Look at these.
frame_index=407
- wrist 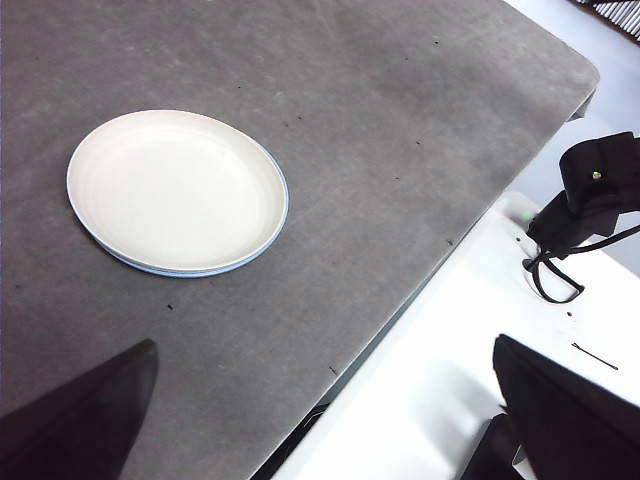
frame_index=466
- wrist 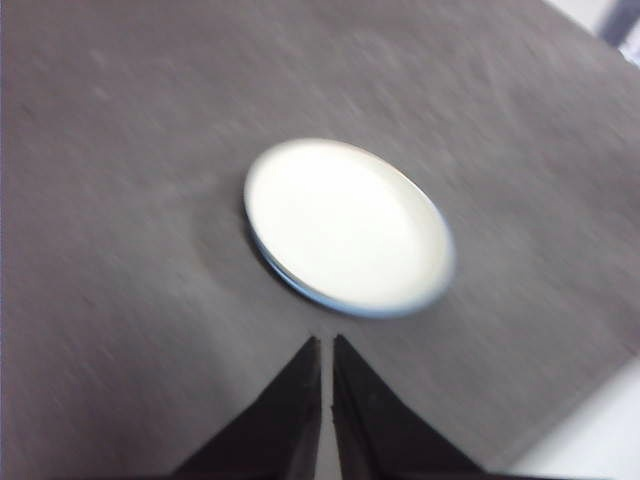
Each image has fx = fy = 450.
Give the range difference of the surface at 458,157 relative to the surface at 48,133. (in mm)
127 millimeters

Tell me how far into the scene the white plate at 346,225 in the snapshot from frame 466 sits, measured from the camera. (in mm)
476 millimeters

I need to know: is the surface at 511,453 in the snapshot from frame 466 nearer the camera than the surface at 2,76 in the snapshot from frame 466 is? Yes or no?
yes

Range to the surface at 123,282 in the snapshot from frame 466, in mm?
384 millimeters

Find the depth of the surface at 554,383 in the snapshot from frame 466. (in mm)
412 millimeters

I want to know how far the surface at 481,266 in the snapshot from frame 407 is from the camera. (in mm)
533 millimeters

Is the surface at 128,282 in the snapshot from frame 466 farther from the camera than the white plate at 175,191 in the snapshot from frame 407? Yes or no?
no

